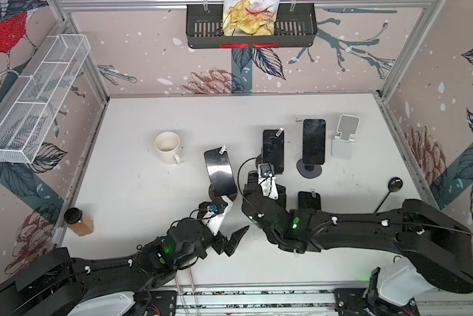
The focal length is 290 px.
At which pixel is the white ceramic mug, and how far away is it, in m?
(167, 143), 1.002 m
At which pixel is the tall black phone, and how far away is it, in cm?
(314, 146), 94.3 cm
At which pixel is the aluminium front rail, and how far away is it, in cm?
(314, 308), 75.8 cm
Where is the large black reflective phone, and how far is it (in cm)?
(218, 163), 87.6 cm
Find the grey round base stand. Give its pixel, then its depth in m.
(310, 170), 1.001 m
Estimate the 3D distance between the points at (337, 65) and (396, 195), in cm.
53.1
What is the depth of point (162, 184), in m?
0.98
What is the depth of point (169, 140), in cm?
98.7
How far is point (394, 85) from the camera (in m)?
1.21
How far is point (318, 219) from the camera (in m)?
0.59
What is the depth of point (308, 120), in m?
0.94
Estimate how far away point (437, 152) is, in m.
0.97
